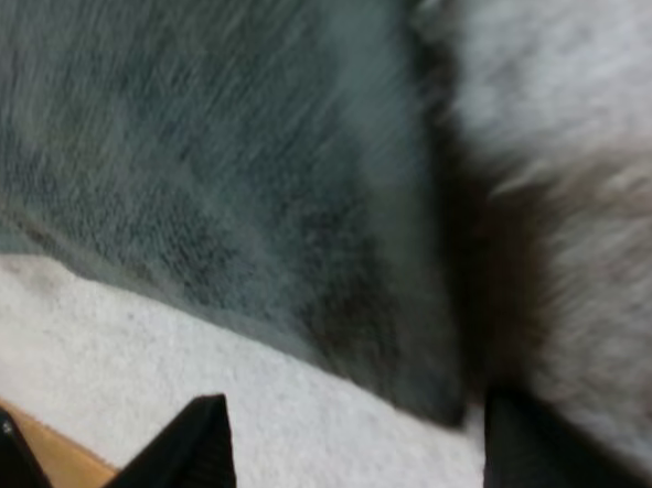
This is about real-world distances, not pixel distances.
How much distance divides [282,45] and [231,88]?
1.7cm

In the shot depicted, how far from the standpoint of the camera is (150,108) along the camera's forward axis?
0.141 m

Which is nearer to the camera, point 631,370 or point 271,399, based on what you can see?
point 631,370

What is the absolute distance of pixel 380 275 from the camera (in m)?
0.116

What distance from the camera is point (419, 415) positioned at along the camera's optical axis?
0.133 meters

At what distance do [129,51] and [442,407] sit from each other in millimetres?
93

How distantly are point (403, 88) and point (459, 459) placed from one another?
75 mm

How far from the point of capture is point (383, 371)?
0.132 meters

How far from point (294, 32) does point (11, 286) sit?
0.723ft

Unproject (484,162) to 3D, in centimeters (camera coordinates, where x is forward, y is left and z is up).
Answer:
(9.2, -2.2, 1.1)

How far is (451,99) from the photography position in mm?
91

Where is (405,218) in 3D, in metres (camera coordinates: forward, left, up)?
(0.106, -0.013, 0.004)

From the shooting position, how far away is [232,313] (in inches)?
6.42

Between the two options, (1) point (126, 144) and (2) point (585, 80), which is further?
(1) point (126, 144)

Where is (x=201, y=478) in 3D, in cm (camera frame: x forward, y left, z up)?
(9.5, 1.8, -3.3)

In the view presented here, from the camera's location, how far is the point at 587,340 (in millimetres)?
96

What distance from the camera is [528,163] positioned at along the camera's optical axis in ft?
0.290

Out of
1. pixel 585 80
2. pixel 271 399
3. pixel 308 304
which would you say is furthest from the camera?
pixel 271 399

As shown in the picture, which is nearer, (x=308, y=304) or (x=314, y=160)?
(x=314, y=160)

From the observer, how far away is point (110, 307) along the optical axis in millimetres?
217

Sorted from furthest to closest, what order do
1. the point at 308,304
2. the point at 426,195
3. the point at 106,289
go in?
1. the point at 106,289
2. the point at 308,304
3. the point at 426,195

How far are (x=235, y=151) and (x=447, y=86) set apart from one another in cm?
5.1
